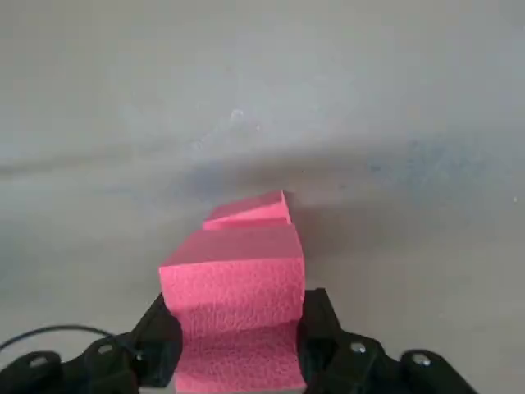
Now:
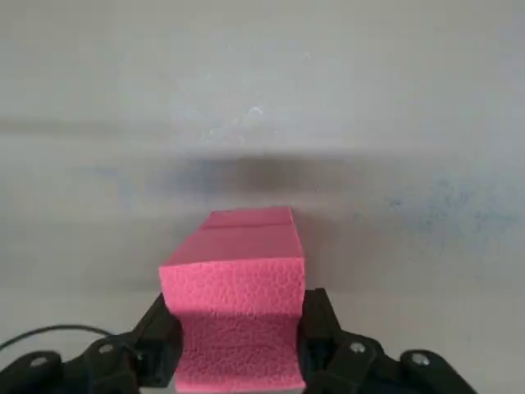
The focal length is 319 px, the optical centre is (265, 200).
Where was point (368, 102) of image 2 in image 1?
[333, 86]
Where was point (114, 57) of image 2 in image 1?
[112, 92]
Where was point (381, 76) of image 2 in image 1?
[340, 62]
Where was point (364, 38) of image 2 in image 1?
[318, 33]
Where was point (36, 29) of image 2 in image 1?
[46, 83]
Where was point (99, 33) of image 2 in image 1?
[96, 75]
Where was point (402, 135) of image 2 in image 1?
[369, 108]
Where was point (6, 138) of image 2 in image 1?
[37, 177]
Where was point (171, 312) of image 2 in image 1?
on the gripper
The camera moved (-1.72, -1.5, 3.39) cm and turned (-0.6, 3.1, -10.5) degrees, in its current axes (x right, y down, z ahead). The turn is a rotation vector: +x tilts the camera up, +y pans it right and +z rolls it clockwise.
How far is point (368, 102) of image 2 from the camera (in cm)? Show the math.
Same point in image 1: (333, 86)
Lens distortion: small
With the camera's turn undone = (333, 86) rotated by (0.6, -3.1, 10.5) degrees = (335, 96)
Parallax in x = 335 - 368 = -33 px
Pixels from centre = 335 - 265 = 70 px
Depth = (focal length * move right - pixels from centre * move ahead) / parallax = (319 * (-1.72) - 70 * 3.39) / (-33) = (-548.68 - 237.3) / (-33) = -785.98 / (-33) = 23.8 cm
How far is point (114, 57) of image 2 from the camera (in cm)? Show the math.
Same point in image 1: (112, 92)
Lens distortion: small
With the camera's turn undone = (112, 92) rotated by (0.6, -3.1, 10.5) degrees = (113, 57)
Parallax in x = 113 - 114 = -1 px, too small to triangulate
Depth: about 22.9 cm
